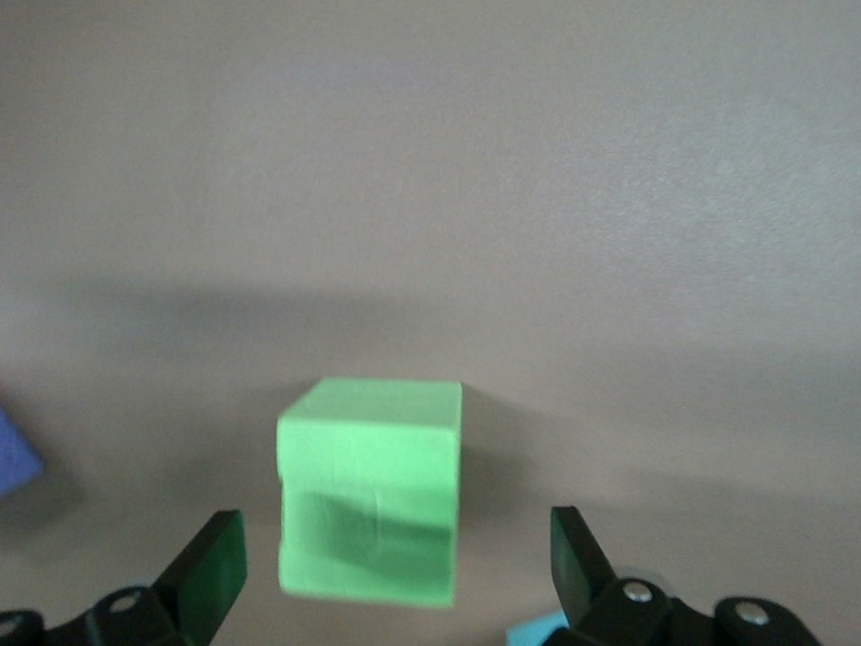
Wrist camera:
If a plate must go to the right of both the green block near (369, 447) and the purple block near (19, 460) in the image, which one must it go beside, the green block near (369, 447) or the purple block near (19, 460)?
the green block

In a depth map coloured red for near and blue for far, would the purple block near (19, 460) be bluer than the green block near (369, 447)?
yes

If the camera were level and pointing due north, would the purple block near (19, 460) be toward the east or west?
west

